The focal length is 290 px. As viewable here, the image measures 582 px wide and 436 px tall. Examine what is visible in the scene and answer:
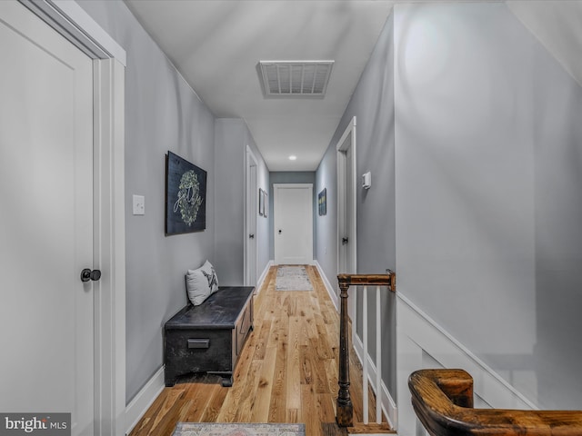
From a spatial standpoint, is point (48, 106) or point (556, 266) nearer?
point (48, 106)

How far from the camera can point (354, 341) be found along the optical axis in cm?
261

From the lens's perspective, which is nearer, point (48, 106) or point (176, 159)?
point (48, 106)

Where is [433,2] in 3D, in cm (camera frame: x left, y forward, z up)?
(-81, 162, 122)

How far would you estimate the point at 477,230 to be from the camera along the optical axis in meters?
1.59

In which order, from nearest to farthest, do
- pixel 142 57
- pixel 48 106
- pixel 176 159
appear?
pixel 48 106
pixel 142 57
pixel 176 159

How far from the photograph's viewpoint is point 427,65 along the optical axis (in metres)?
1.62

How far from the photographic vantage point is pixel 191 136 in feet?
8.66

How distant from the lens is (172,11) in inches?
65.5

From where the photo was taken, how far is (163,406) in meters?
1.81

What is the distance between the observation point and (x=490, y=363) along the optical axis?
1573 mm

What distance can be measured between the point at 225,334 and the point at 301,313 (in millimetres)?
1653

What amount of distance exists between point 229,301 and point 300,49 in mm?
2116

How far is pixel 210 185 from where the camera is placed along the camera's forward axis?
3230mm

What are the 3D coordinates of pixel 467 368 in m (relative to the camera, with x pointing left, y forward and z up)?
(-0.96, 1.54, -0.82)

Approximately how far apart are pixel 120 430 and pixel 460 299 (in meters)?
1.96

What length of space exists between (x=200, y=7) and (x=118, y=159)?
99cm

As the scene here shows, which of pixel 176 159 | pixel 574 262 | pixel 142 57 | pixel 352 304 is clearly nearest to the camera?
pixel 574 262

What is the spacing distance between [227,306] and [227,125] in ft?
7.02

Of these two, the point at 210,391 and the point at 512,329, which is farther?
the point at 210,391

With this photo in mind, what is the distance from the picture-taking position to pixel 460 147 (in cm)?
161

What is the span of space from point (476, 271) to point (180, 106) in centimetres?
244

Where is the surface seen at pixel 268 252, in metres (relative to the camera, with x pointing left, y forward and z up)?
(0.54, 6.90, -0.82)
